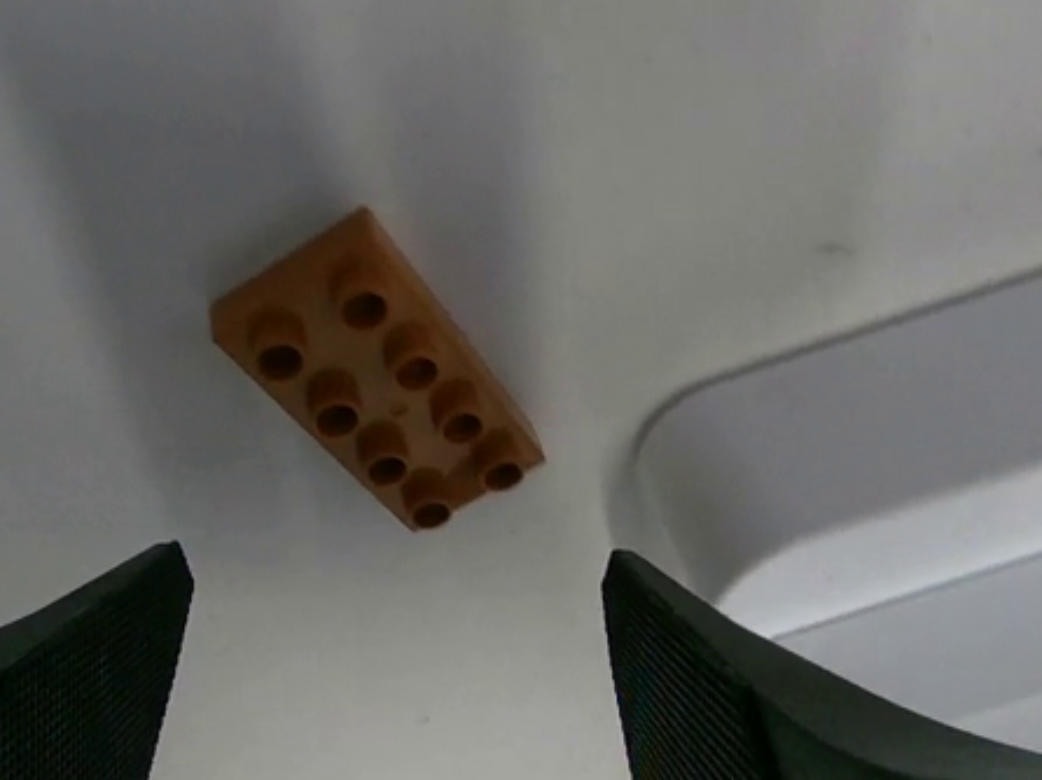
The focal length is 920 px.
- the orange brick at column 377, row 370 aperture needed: 3.0 cm
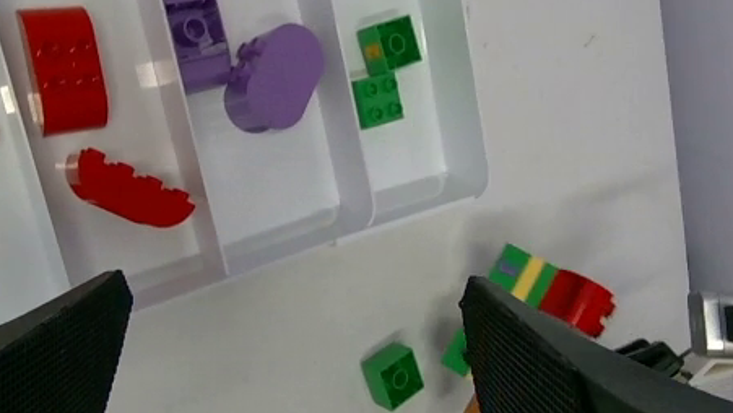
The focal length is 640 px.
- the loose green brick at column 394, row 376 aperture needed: 3.8 cm
